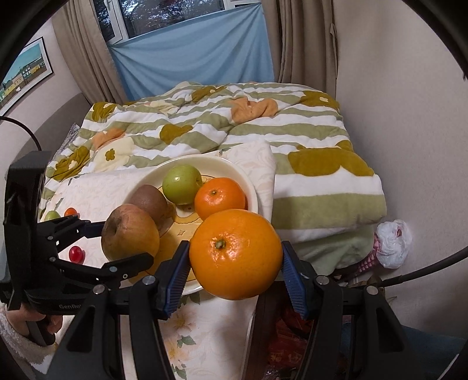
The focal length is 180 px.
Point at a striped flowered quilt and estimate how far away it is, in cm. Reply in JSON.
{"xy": [327, 191], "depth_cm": 35.2}
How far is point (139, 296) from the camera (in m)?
0.062
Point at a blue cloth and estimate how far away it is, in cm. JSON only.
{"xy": [220, 48], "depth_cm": 98.2}
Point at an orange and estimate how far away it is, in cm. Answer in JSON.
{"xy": [236, 251], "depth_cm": 8.8}
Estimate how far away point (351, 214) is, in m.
0.328
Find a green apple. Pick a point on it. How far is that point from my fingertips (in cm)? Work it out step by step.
Where the fingertips would meet: pixel (235, 249), depth: about 12.9 cm
Green apple: pixel (182, 181), depth: about 21.3 cm
Ahead = object depth - fingertip depth = 21.3 - 12.9 = 8.4 cm
Right of the fingertips: about -6.3 cm
Down from the fingertips: about -5.9 cm
Distance = sqrt(ahead^2 + right^2 + down^2) = sqrt(8.4^2 + (-6.3)^2 + (-5.9)^2) = 12.0 cm
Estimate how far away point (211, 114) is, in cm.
66.7
